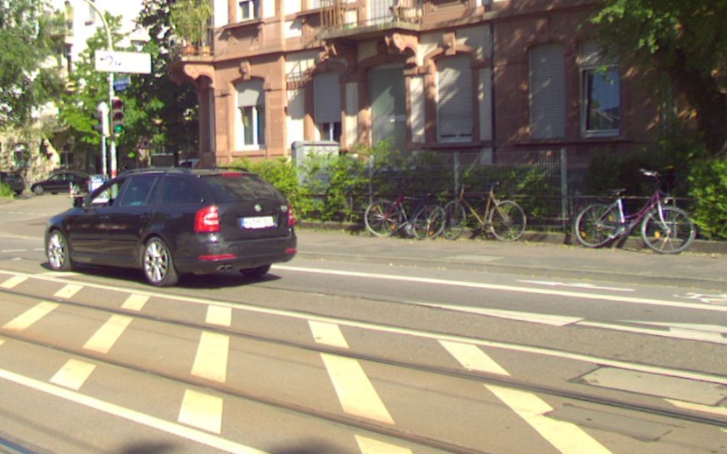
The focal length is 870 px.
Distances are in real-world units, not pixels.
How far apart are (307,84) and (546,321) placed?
54.3 feet

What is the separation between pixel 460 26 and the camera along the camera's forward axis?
2082 centimetres

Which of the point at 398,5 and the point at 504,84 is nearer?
the point at 504,84

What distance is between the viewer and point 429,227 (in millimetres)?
15920

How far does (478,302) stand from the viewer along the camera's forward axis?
996cm

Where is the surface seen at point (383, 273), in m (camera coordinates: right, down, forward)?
(0.26, 0.65, 13.04)

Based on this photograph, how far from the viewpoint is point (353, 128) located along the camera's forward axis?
914 inches

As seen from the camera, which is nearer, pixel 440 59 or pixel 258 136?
pixel 440 59

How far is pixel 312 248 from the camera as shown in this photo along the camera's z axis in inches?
397

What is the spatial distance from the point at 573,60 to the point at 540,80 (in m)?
0.93

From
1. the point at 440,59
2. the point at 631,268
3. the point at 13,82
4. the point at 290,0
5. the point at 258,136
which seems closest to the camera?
the point at 631,268

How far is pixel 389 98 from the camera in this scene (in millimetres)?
22820

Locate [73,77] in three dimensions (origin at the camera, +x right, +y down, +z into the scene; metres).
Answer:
(-22.28, -11.13, 64.20)

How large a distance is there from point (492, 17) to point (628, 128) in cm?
393

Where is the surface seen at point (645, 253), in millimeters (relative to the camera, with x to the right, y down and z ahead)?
(4059, 351, 13579)

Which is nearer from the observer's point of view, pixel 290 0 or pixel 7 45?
pixel 290 0

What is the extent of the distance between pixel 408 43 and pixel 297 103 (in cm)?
430

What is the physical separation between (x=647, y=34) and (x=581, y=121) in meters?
6.69

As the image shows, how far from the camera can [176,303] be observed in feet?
33.0

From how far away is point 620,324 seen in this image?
27.7 ft

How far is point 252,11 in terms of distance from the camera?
84.3 ft

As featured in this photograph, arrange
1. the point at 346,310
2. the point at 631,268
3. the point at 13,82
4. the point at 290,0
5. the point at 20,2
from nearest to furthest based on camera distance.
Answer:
1. the point at 346,310
2. the point at 631,268
3. the point at 290,0
4. the point at 13,82
5. the point at 20,2

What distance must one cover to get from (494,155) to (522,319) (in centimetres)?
1215
